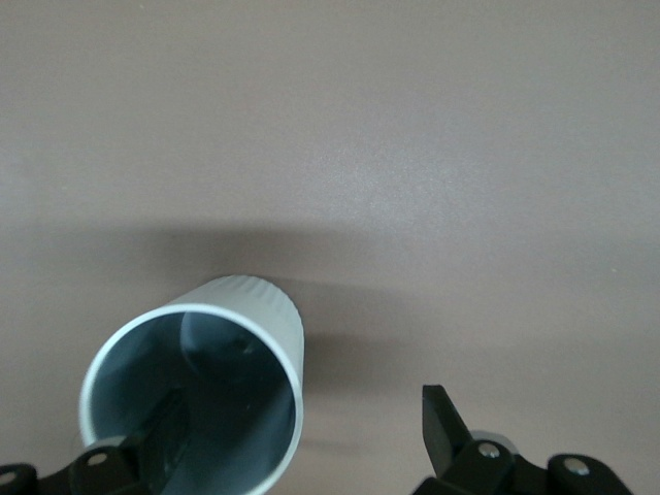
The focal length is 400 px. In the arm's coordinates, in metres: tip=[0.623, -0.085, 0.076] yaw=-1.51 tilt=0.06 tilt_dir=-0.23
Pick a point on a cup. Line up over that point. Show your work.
Cup: pixel (206, 392)
Spot straight below the gripper: (306, 394)
Error right in the picture ≈ -0.058 m
Error up in the picture ≈ -0.022 m
Picture right, in the arm's axes = (cos(yaw), sin(yaw)) = (cos(-1.51), sin(-1.51)) = (0.061, -0.998)
Picture up, in the arm's axes = (-sin(yaw), cos(yaw)) = (0.998, 0.061)
Move = error right · picture right + error up · picture up = -0.058 · (0.061, -0.998) + (-0.022) · (0.998, 0.061) = (-0.025, 0.057) m
New position = tip + move = (0.623, -0.085) + (-0.025, 0.057) = (0.598, -0.028) m
Distance to move = √((-0.025)² + 0.057²) = 0.062 m
Lined up before moving (within 0.02 m)? 0.062 ≥ 0.02, so no
